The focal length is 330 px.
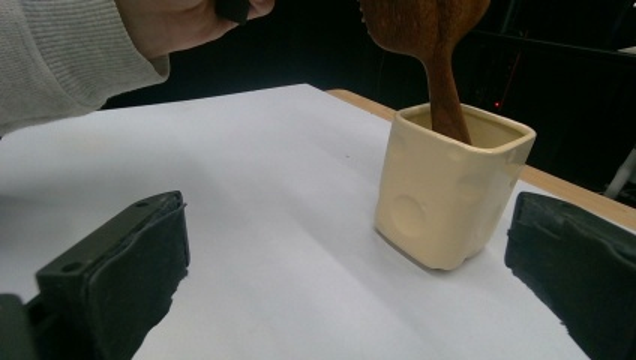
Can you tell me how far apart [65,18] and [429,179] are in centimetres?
24.8

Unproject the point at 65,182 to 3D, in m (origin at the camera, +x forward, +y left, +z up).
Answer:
(0.327, 0.255, -0.003)

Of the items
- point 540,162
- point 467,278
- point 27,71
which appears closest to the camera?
point 27,71

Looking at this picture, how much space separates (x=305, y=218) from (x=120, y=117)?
34.1 centimetres

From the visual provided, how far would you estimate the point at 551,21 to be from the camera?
147.6 centimetres

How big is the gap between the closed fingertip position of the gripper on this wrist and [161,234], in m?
0.06

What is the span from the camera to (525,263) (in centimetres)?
8.1

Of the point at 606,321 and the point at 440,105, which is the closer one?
the point at 606,321

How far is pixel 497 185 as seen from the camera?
220mm

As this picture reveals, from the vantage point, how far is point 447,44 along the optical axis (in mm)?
224

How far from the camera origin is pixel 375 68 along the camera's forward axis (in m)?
1.48

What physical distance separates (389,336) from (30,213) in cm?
31.5

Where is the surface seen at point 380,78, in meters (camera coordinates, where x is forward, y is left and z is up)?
(1.506, -0.291, 0.467)

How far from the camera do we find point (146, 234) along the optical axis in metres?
0.07

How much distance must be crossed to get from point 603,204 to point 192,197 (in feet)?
1.53

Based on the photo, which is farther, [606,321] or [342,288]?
[342,288]

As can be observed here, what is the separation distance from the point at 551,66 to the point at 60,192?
1.87 metres

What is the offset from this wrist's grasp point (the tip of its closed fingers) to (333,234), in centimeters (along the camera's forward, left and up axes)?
(17.6, -0.6, -4.2)

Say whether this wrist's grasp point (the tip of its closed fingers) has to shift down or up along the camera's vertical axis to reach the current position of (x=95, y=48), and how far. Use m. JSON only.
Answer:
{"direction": "up", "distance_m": 0.089}

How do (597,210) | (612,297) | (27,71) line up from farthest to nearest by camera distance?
1. (597,210)
2. (27,71)
3. (612,297)

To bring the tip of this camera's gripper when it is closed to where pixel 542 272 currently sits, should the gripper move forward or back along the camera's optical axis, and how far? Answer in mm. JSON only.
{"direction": "back", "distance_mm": 36}

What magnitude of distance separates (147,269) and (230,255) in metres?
0.20

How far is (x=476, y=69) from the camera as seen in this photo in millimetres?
1597

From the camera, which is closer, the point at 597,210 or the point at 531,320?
the point at 531,320

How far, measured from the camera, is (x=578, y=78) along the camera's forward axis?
1.37m

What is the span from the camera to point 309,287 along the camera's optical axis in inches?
9.34

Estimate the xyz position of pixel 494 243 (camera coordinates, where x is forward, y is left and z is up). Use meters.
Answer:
(0.292, -0.159, -0.058)
